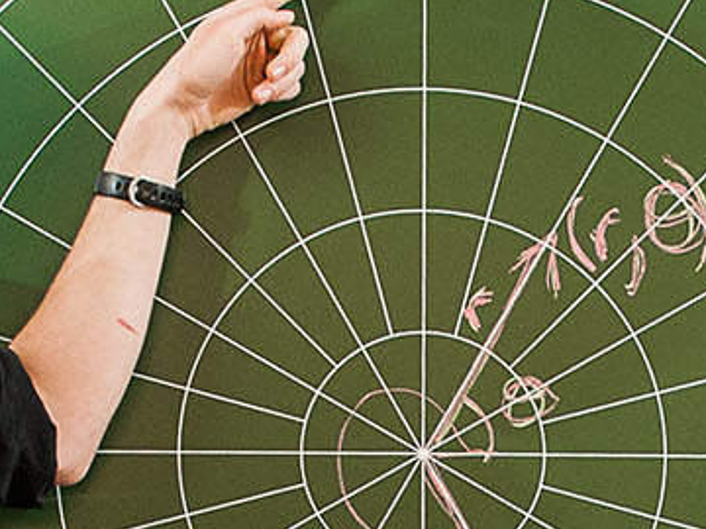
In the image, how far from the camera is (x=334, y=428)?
65.9 inches

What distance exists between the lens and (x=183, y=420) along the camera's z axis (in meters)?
1.68

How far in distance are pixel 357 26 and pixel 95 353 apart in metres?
0.37

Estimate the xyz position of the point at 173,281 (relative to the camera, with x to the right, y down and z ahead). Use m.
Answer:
(-0.16, 0.01, 1.68)

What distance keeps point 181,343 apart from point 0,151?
9.1 inches

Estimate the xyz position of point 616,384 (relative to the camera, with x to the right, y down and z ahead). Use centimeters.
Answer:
(24, 11, 165)

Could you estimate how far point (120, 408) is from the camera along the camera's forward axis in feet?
5.52

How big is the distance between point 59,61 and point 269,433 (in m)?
0.38

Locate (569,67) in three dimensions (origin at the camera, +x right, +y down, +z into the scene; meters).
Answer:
(0.19, -0.18, 1.66)

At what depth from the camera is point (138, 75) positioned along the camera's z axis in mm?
1684

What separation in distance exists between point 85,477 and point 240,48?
0.40 metres

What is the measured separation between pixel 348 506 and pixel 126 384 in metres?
0.22

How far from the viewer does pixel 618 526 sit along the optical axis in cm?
165

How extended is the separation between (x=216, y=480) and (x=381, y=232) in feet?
0.86

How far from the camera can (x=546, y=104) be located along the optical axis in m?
1.66

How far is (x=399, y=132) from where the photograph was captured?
5.48 feet

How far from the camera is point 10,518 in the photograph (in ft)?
5.55

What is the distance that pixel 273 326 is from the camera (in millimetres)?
1678
